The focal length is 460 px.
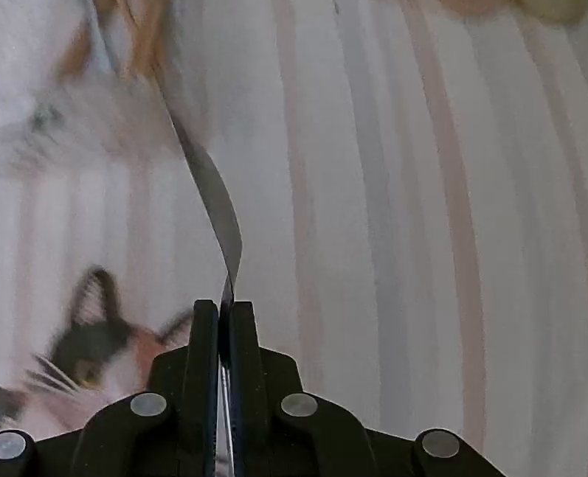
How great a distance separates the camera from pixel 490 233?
22.6 centimetres

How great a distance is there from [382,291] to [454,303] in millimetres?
38

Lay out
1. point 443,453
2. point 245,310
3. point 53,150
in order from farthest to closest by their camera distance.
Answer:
point 53,150
point 245,310
point 443,453

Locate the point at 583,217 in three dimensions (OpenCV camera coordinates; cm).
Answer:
(16.7, -0.7, 22.2)

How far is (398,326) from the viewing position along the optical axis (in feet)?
0.73

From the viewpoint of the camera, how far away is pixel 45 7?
283mm

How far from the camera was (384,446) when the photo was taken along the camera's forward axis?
0.07m

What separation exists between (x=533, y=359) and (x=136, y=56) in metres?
0.30

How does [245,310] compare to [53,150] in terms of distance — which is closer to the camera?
[245,310]

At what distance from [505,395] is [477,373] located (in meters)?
0.02

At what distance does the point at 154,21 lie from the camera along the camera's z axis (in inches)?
10.52

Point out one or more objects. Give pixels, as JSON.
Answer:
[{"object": "oval spoon", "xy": [218, 206]}]

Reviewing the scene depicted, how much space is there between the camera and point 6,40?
11.07 inches

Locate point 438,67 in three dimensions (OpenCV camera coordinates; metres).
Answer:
(0.088, -0.098, 0.246)

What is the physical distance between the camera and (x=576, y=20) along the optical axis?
0.24 m

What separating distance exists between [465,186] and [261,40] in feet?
0.49

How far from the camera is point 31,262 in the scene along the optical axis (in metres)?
0.24
